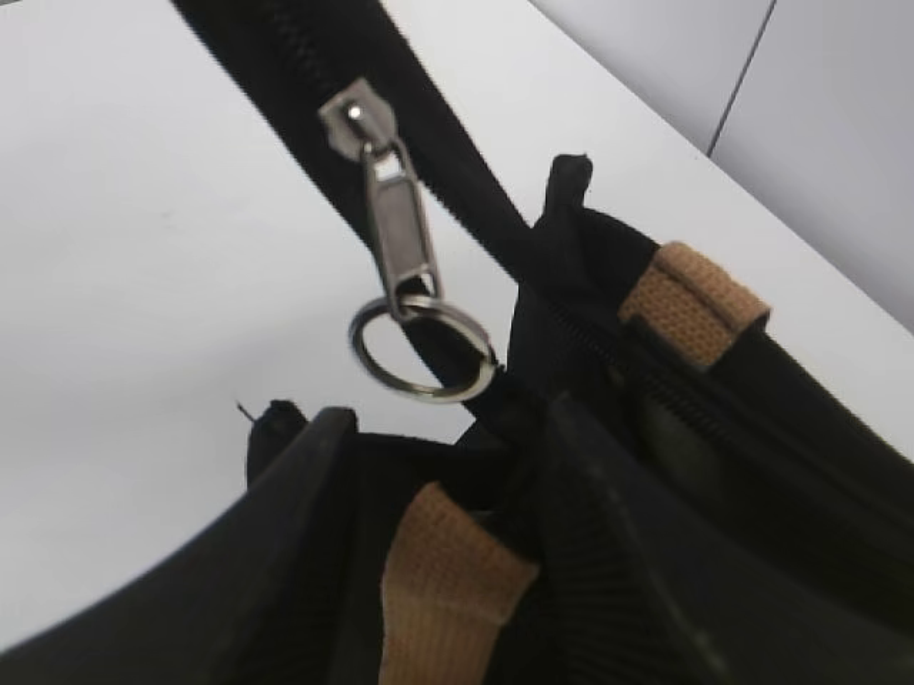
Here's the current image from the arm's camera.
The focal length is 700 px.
How far off is the zipper @ (309, 86) from the hand's fingertips? A rough figure will do. Tell me briefly.
The gap is 66 mm.

